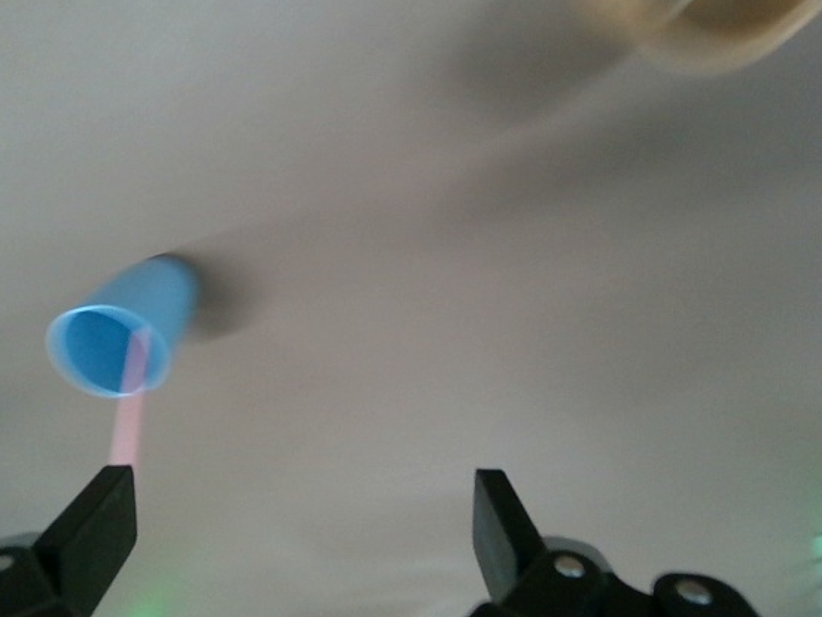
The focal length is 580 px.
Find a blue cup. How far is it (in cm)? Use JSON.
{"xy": [145, 306], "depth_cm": 41.7}
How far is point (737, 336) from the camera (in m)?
0.461
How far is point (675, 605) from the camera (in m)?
0.093
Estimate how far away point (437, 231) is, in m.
0.451
